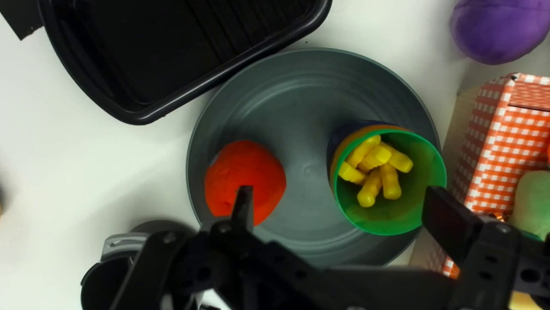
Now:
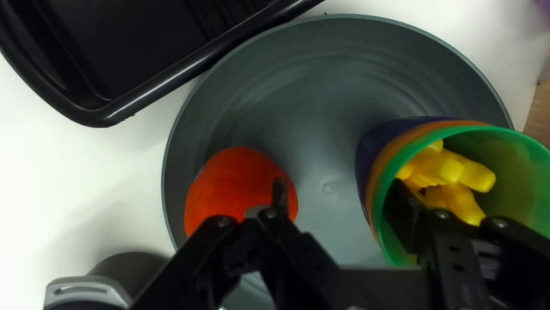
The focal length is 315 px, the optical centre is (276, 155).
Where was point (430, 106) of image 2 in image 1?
[382, 110]
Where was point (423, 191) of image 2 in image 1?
[370, 171]
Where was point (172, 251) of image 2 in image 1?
[190, 219]
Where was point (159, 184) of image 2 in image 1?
[180, 167]
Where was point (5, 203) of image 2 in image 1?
[58, 182]
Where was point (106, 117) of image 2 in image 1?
[143, 117]
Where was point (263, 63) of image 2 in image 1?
[261, 79]
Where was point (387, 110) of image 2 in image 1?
[352, 113]
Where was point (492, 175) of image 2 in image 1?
[411, 161]
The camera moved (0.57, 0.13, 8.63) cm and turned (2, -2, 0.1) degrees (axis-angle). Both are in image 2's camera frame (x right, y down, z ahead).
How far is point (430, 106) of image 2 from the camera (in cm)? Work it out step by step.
Match in image 1: (382, 110)
Lens distortion: small
Without the rotation = (382, 110) rotated by (-2, 2, -0.1) degrees = (394, 120)
Shift in x = 394 - 430 = -36 px
Pixels from centre = 394 - 276 = 118 px
Depth = (focal length * move right - pixels from centre * move ahead) / shift = (315 * 0.57 - 118 * 8.63) / (-36) = (179.55 - 1018.34) / (-36) = -838.79 / (-36) = 23.3 cm
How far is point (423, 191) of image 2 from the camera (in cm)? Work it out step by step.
Match in image 1: (370, 171)
Lens distortion: small
Without the rotation = (370, 171) rotated by (-2, 2, -0.1) degrees = (382, 182)
Shift in x = 382 - 423 = -41 px
Pixels from centre = 382 - 276 = 106 px
Depth = (focal length * move right - pixels from centre * move ahead) / shift = (315 * 0.57 - 106 * 8.63) / (-41) = (179.55 - 914.78) / (-41) = -735.23 / (-41) = 17.9 cm
